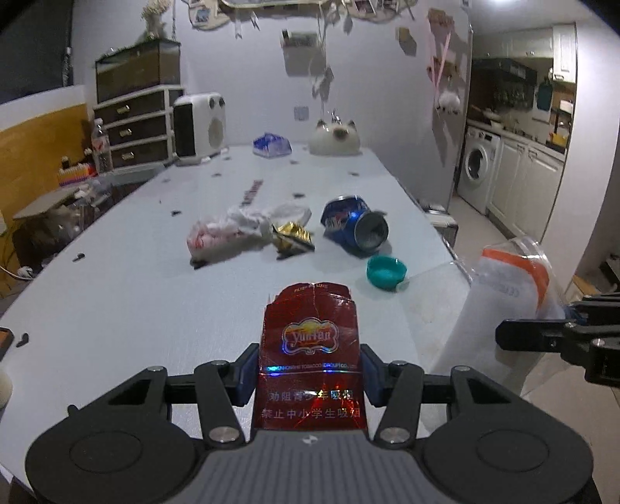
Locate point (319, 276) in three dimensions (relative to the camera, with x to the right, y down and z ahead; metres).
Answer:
(0.011, -0.009, 0.356)

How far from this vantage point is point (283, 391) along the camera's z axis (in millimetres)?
126

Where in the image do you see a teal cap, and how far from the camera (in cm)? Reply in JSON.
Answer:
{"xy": [387, 272], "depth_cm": 36.0}

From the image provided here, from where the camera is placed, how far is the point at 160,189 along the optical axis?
2.116 feet

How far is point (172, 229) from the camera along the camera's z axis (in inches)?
18.24

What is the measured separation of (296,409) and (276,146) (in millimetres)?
886

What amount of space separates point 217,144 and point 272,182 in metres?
0.410

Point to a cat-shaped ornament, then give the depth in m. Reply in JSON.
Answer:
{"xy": [336, 138], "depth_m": 0.849}

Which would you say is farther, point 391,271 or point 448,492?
point 391,271

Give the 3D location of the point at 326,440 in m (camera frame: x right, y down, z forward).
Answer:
(0.004, 0.035, 0.058)

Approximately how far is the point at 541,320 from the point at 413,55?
1152 millimetres

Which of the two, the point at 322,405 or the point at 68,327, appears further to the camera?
the point at 68,327

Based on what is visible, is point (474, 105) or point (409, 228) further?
point (474, 105)

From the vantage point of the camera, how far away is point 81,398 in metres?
0.194

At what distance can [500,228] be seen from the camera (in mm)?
2211

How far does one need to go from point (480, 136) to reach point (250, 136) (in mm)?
2465

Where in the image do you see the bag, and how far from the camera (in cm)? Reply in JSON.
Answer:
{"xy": [503, 298], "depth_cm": 15.0}

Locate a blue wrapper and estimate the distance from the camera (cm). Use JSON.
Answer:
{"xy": [271, 146], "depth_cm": 83.8}

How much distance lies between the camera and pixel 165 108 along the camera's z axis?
771mm

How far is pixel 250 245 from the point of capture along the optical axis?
16.39 inches

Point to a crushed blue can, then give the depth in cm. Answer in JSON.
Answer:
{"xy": [354, 227], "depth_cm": 37.6}

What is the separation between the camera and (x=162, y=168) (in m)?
0.850

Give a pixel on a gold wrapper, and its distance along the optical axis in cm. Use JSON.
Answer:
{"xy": [292, 237], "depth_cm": 39.7}
